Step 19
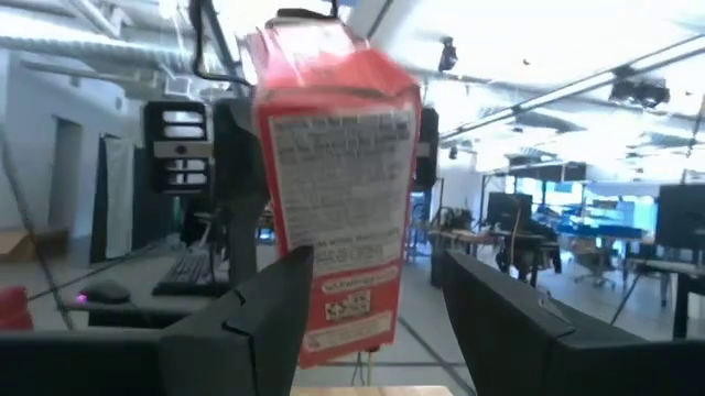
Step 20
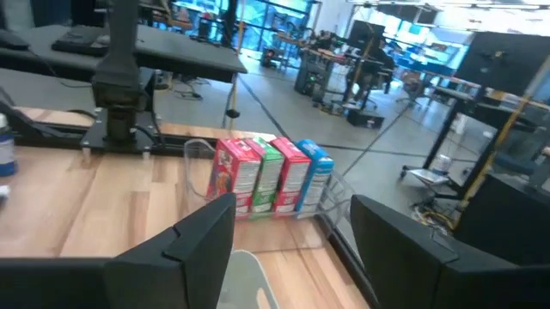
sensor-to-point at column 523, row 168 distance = 220cm
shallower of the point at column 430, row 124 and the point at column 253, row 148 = the point at column 253, row 148
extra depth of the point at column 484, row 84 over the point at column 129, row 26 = 162cm
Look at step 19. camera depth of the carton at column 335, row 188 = 11cm
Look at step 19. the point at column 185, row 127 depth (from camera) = 21cm
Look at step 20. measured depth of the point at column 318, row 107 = 467cm
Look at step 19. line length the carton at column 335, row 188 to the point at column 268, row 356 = 5cm
